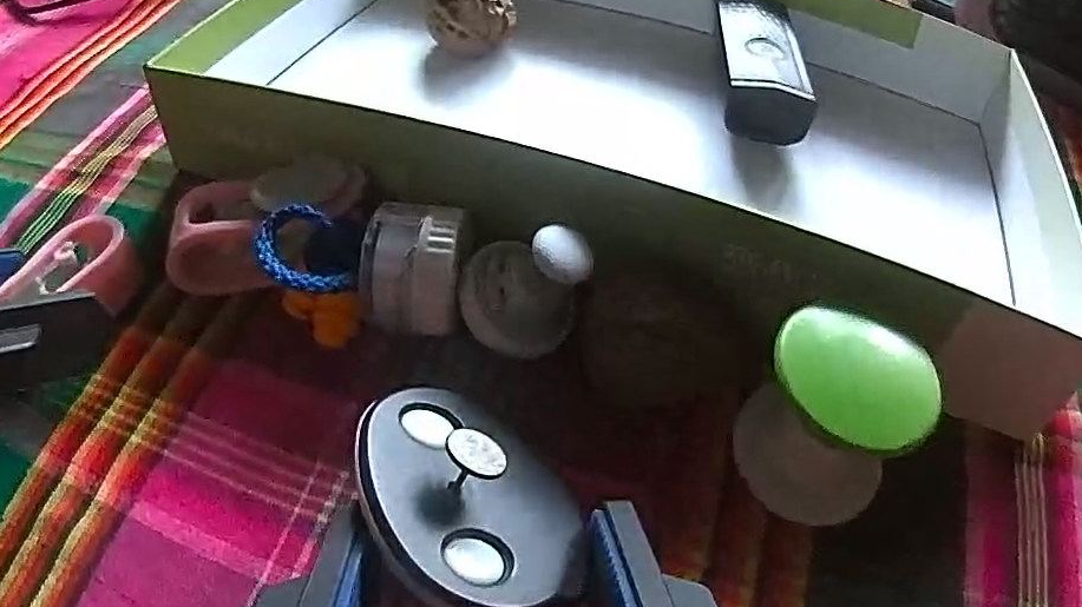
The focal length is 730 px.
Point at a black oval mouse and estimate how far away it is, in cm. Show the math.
Position in the image: (472, 520)
Endpoints: (364, 413), (551, 600)
Size in the image = √((551 - 364)² + (600 - 413)²) = 264 px
Real size ≈ 4.3 cm
Distance = focal length · real size / size in the image = 730 · 4.3 / 264 = 11.9 cm
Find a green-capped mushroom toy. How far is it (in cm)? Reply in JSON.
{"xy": [852, 397], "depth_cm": 11.1}
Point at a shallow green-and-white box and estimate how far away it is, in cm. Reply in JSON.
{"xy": [925, 206], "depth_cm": 18.4}
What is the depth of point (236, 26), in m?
0.197
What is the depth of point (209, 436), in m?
0.143
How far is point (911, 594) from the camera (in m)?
0.117
